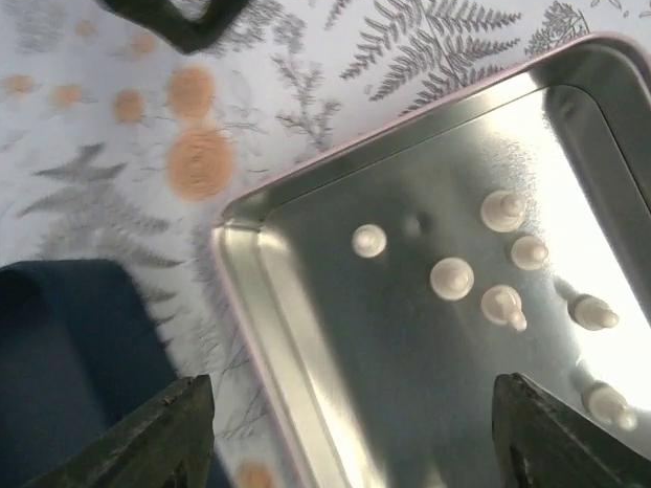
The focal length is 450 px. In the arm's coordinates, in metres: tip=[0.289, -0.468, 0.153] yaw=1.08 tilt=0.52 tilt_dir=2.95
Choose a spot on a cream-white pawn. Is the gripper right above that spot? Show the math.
Cream-white pawn: pixel (499, 302)
Going straight down, the gripper lands at: (398, 320)
Offset right in the image: about 0.047 m
Offset up in the image: about 0.009 m
Image right, in the arm's axes = (cos(yaw), sin(yaw)) = (cos(1.08), sin(1.08)) = (0.471, 0.882)
Image up, in the arm's axes = (-sin(yaw), cos(yaw)) = (-0.882, 0.471)
Move = offset right * image right + offset up * image up = 0.047 * (0.471, 0.882) + 0.009 * (-0.882, 0.471) = (0.014, 0.046) m
New position = tip + move = (0.289, -0.468) + (0.014, 0.046) = (0.303, -0.422) m
Length of the move = sqrt(0.014^2 + 0.046^2) = 0.048 m
Lined up (within 0.02 m)? 0.048 >= 0.02, so no
